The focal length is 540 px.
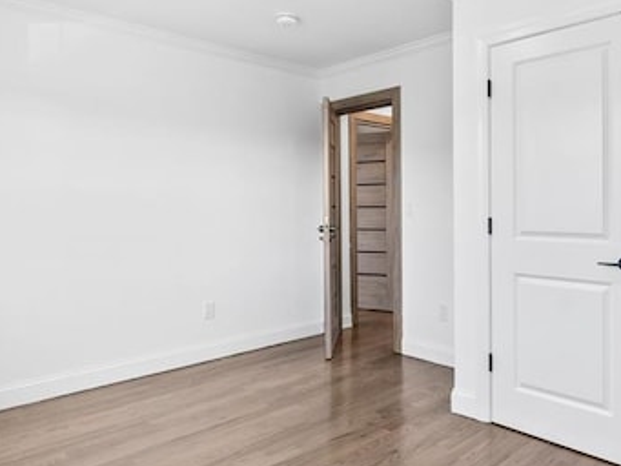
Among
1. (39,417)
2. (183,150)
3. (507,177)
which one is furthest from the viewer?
(183,150)

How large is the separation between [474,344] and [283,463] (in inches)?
46.4

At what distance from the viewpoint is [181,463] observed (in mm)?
2704

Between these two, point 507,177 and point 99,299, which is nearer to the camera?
point 507,177

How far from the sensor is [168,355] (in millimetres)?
4169

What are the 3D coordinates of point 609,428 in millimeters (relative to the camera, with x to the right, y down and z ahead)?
(1386, 902, 2421)

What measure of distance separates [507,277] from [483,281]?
0.14 metres

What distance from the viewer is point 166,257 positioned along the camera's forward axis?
4.15m

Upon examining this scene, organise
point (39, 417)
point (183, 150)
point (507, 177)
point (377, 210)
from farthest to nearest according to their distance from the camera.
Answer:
point (377, 210), point (183, 150), point (39, 417), point (507, 177)

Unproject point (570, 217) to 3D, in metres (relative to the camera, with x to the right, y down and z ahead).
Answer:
(1.27, -0.08, 2.50)

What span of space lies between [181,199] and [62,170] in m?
0.83

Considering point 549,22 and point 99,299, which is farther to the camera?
point 99,299

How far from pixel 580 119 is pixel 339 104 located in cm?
250

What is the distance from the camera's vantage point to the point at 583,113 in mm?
2420

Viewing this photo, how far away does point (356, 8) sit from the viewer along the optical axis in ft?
11.0

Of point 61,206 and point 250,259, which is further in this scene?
point 250,259

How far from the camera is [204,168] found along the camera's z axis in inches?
170

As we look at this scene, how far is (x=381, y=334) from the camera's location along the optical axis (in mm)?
5035

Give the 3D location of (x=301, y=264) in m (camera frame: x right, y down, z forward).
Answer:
(-0.06, 0.27, 4.96)

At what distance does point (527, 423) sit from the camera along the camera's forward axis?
276cm

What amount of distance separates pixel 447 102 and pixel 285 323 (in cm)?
234

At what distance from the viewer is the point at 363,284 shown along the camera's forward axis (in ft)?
20.5

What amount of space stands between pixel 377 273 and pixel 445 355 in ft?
7.09
